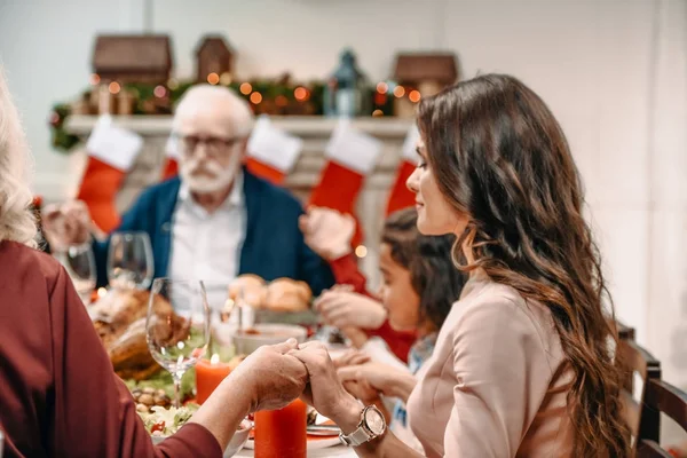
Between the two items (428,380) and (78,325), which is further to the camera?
(428,380)

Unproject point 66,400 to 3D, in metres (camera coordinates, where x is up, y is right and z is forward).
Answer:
(-0.18, -0.29, 0.84)

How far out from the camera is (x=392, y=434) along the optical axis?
1198mm

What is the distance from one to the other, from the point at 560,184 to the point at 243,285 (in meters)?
1.35

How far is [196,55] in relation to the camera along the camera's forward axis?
4203 millimetres

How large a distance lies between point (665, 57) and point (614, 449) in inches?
133

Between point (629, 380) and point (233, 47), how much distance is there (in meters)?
3.20

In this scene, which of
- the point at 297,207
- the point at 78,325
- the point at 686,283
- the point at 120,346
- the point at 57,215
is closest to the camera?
the point at 78,325

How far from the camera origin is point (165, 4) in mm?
4293

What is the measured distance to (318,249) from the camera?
9.20ft

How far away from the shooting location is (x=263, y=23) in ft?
14.0

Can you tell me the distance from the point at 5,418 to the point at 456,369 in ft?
1.94

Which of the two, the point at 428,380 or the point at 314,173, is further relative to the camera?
the point at 314,173

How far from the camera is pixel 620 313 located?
4289mm

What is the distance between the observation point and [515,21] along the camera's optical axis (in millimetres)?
4227

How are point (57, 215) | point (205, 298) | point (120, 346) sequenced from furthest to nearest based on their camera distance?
point (57, 215), point (120, 346), point (205, 298)

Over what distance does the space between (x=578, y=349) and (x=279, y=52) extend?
3.41 metres

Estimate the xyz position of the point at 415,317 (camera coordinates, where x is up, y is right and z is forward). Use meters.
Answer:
(-0.21, 0.17, 1.85)

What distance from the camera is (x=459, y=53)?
4234mm

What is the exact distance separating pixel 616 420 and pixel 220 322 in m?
0.93

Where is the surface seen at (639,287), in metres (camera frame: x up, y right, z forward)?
(-0.31, 1.57, 4.20)

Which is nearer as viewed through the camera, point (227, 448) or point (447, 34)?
point (227, 448)

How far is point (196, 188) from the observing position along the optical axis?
10.1 ft
